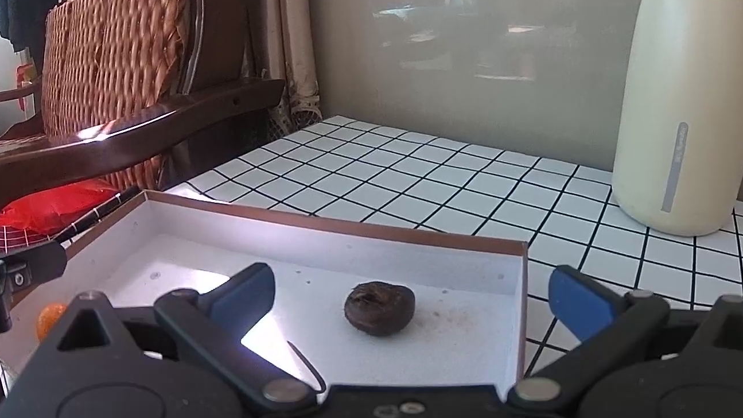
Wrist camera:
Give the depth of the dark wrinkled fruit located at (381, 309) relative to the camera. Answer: approx. 24.2 cm
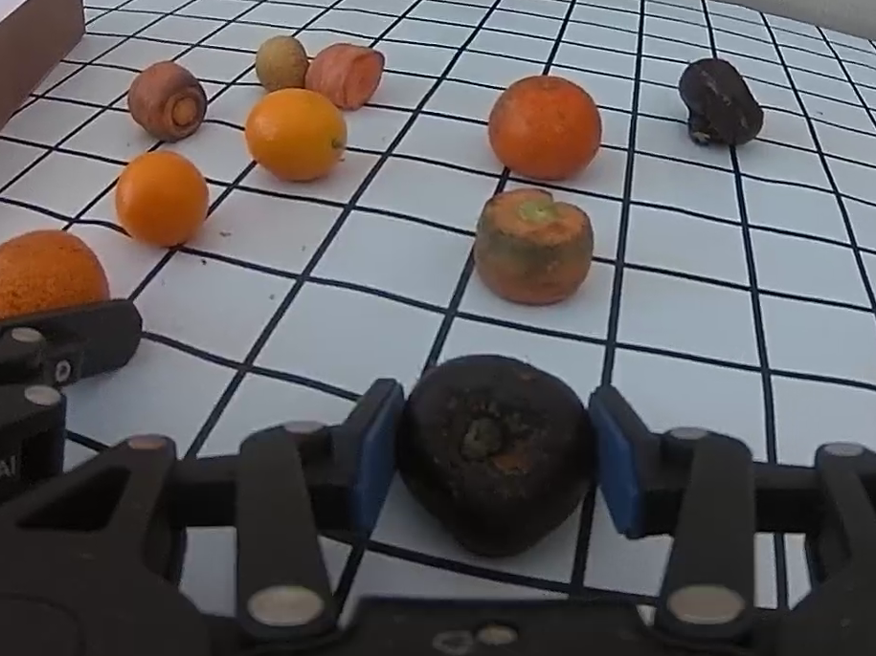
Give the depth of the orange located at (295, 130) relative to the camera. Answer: approx. 23.9 cm
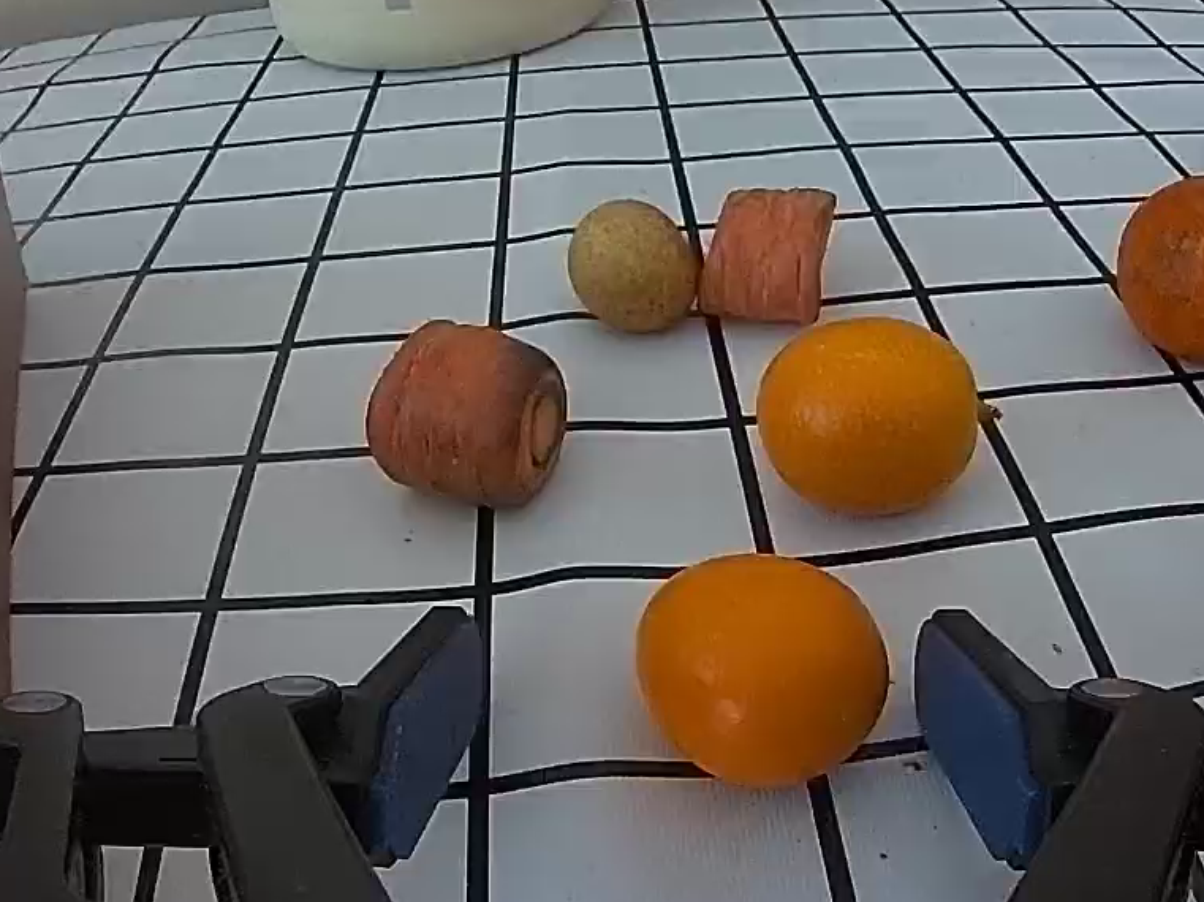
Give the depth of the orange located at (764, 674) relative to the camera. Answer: approx. 14.2 cm
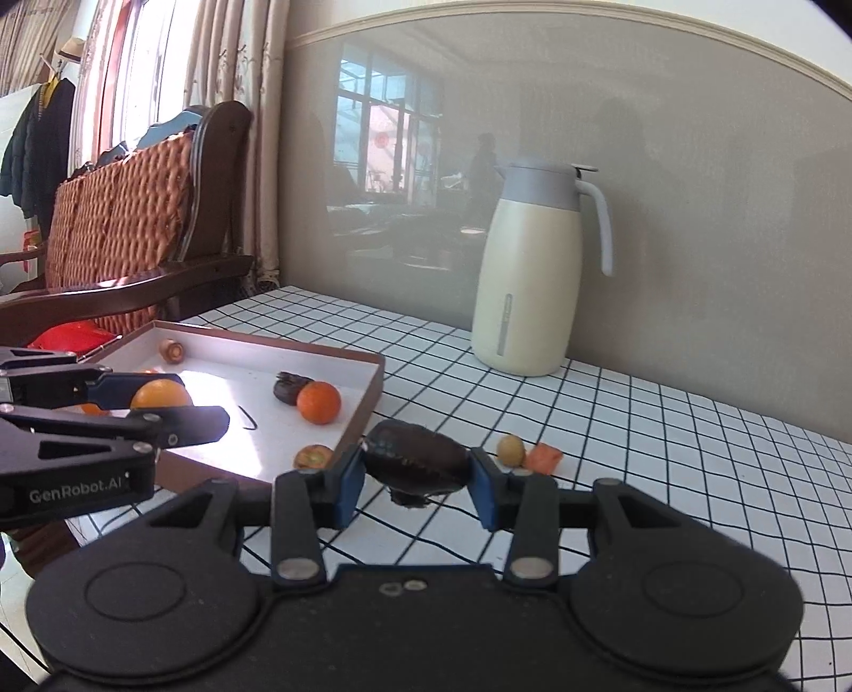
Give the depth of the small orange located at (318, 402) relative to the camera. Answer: approx. 35.6 cm
